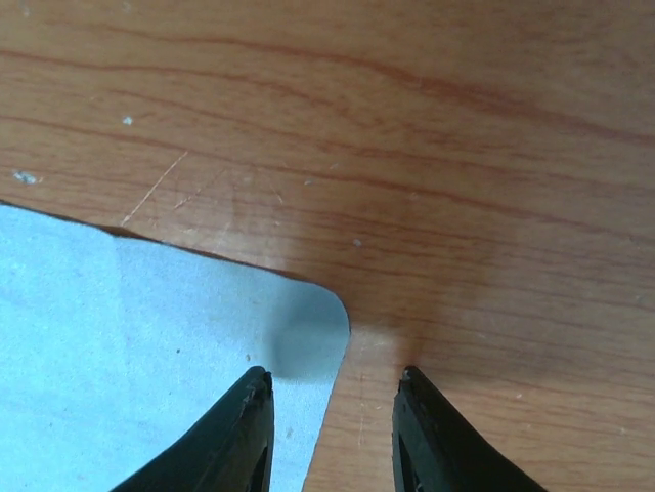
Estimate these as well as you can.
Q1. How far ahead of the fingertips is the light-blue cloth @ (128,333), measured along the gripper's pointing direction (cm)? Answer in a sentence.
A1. Looking down the gripper's axis, the fingertips are behind the light-blue cloth @ (128,333) by 1.0 cm.

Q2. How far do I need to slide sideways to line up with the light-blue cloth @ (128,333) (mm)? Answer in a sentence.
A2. In the left-right direction, the light-blue cloth @ (128,333) is displaced from the claw by 53 mm left.

